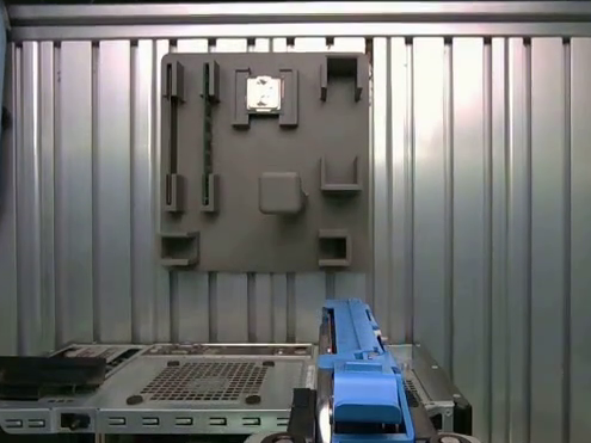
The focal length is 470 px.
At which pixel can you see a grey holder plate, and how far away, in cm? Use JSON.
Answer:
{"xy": [266, 162], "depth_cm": 47.3}

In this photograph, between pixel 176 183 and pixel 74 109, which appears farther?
pixel 74 109

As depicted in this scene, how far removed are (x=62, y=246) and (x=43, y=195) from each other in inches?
2.21

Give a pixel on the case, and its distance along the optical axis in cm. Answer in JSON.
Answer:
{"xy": [207, 382], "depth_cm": 36.1}

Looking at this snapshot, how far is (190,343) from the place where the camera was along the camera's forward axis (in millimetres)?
476

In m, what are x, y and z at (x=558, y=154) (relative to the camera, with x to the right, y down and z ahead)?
(0.266, -0.068, 0.460)

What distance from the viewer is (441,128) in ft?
1.54

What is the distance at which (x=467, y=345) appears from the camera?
0.47 meters

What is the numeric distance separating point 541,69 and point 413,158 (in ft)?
0.52

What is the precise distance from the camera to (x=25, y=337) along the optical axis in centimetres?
49.9

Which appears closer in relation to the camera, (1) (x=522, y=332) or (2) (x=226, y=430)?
(2) (x=226, y=430)

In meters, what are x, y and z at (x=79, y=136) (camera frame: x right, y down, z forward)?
(-0.220, -0.087, 0.495)

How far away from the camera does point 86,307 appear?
495 millimetres

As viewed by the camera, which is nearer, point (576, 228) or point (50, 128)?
point (576, 228)

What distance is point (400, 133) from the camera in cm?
47.2

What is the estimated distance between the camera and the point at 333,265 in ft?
1.42

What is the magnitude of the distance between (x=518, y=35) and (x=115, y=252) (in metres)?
0.47

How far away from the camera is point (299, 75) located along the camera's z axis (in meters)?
0.47

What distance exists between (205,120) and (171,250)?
12.8 centimetres
